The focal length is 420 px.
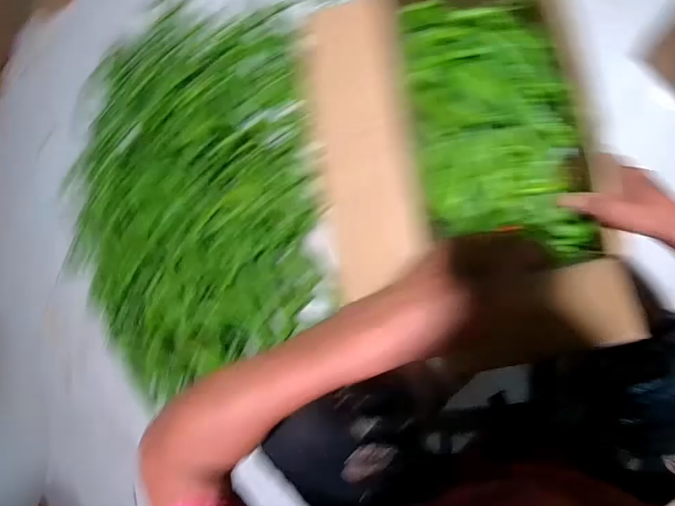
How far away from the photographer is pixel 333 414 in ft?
1.167

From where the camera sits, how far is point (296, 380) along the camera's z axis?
0.894 ft

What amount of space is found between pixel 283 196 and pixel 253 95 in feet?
0.775

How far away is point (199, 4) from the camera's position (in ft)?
2.916

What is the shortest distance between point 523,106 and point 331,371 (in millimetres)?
348

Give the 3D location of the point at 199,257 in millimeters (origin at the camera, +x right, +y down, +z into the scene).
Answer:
(-266, 13, 773)

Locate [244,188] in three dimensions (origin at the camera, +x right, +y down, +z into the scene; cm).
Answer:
(-17.5, -11.5, 76.1)

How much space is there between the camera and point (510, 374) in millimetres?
700

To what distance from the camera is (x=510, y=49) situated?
401 mm

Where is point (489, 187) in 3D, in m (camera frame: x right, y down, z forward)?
(0.161, -0.070, 0.425)

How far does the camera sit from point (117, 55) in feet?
3.188

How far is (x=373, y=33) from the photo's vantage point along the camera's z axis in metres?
0.416

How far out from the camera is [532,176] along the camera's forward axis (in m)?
0.415

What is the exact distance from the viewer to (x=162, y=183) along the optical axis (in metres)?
0.781
